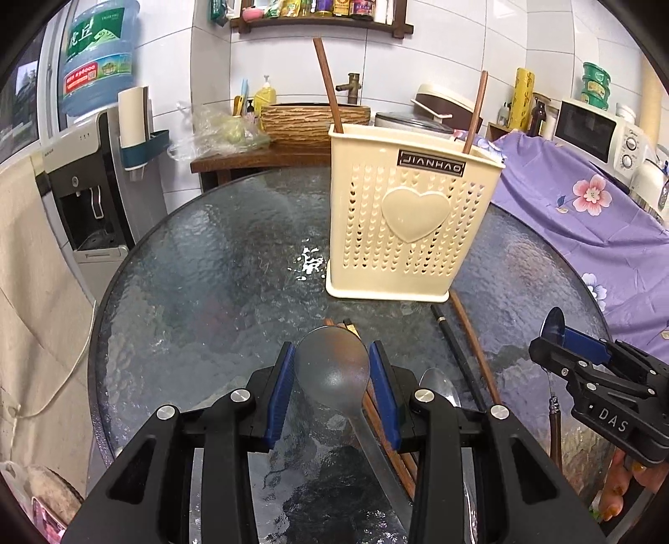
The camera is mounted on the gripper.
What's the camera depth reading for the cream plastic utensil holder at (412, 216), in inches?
7.6 inches
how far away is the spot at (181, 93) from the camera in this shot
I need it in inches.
21.1 inches
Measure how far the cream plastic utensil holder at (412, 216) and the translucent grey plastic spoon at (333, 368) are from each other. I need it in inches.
5.4 inches
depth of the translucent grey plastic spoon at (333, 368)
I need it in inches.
4.3 inches
